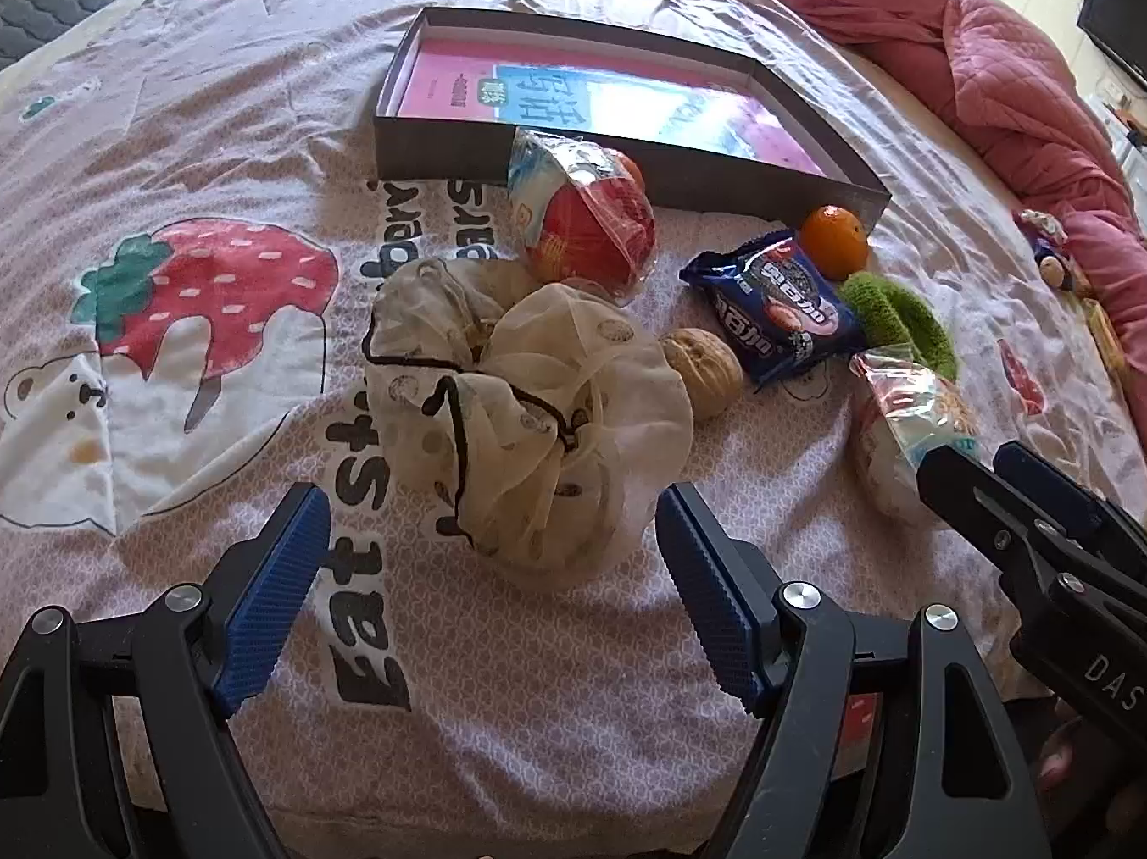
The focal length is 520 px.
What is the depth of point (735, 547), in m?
0.086
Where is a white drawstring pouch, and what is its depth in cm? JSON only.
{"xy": [522, 403], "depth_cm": 13.1}
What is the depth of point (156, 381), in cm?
16.3
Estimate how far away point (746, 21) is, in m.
0.554
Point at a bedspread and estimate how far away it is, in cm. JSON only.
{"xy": [93, 341], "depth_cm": 16.1}
